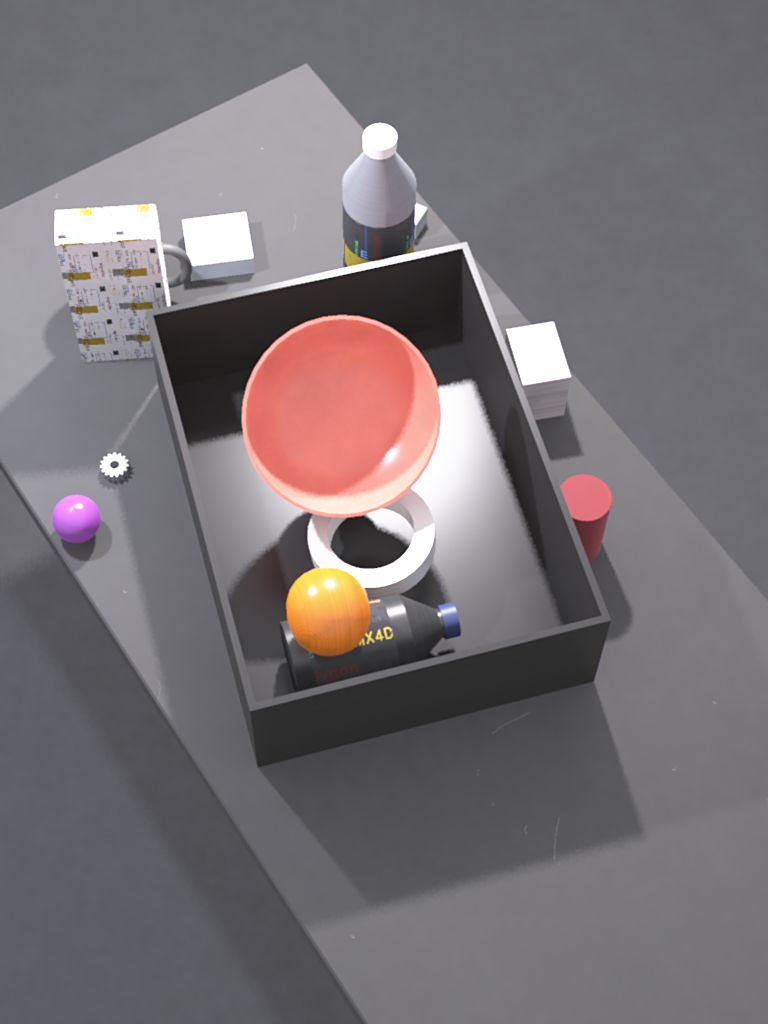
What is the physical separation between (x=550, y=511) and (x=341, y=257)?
0.394 meters

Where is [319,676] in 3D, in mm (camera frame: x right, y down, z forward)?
(-54, 137, 1475)

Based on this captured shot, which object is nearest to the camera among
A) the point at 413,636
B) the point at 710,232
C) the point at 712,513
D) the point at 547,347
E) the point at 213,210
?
the point at 413,636

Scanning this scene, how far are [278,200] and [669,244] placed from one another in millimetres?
1024

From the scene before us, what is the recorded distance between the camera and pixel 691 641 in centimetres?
155.5

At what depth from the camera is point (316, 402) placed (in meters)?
1.549

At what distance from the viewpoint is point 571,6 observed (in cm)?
290.6

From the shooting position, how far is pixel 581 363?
100.53 inches

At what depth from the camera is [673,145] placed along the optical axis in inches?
108.66

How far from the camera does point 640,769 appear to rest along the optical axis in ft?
4.905

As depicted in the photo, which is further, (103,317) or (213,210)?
(213,210)

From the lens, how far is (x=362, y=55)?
2.846 metres

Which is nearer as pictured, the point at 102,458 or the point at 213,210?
the point at 102,458

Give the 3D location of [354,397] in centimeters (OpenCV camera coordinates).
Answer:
(-2.6, -10.1, 155.5)

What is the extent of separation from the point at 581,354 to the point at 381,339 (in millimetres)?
1082

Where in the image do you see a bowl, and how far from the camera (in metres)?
(341,416), 1.555 metres

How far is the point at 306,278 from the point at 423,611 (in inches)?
12.89

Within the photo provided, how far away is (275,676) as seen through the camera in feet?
5.021

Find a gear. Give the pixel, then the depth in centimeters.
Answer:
(112, 463), 163.1 centimeters
